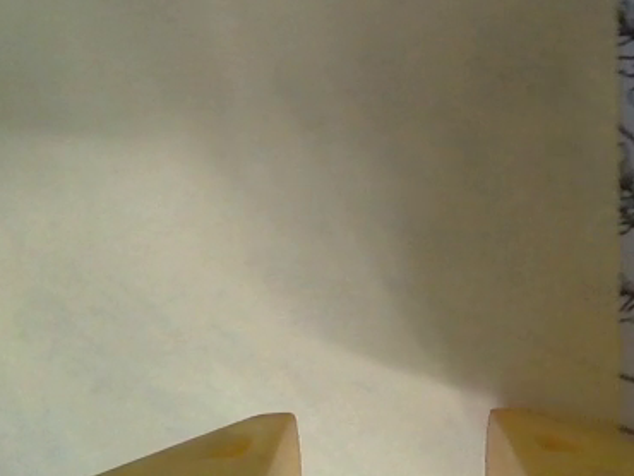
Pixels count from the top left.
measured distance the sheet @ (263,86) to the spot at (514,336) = 0.050 metres
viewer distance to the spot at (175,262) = 0.127 metres
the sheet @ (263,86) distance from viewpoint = 0.097 metres
